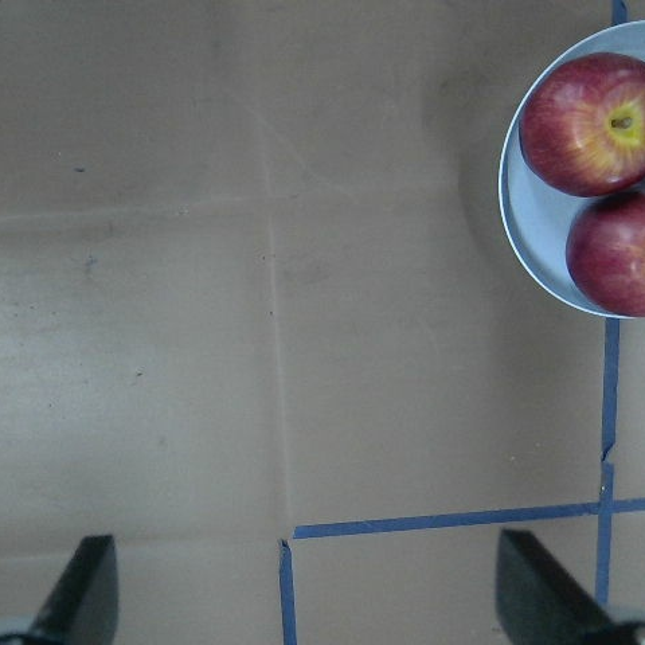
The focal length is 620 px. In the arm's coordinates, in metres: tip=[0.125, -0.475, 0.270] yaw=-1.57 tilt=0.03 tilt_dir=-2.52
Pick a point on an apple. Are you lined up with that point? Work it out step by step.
Apple: pixel (598, 120)
Where the gripper would land: (271, 359)
Error right in the image ≈ 0.175 m
Error up in the image ≈ 0.140 m
Image right, in the arm's axes = (cos(yaw), sin(yaw)) = (cos(-1.57), sin(-1.57)) = (0.001, -1.000)
Image up, in the arm's axes = (-sin(yaw), cos(yaw)) = (1.000, 0.001)
Move = error right * image right + error up * image up = 0.175 * (0.001, -1.000) + 0.140 * (1.000, 0.001) = (0.140, -0.175) m
Goal = tip + move = (0.125, -0.475) + (0.140, -0.175) = (0.265, -0.650) m
Distance to move = sqrt(0.140^2 + (-0.175)^2) = 0.224 m
Lined up (within 0.02 m)? 0.224 >= 0.02, so no
